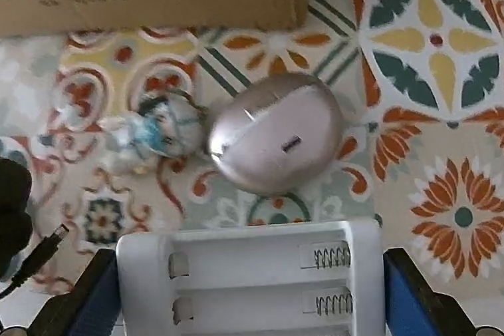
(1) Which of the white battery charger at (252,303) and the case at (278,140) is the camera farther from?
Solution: the case
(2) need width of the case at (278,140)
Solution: 0.061 metres
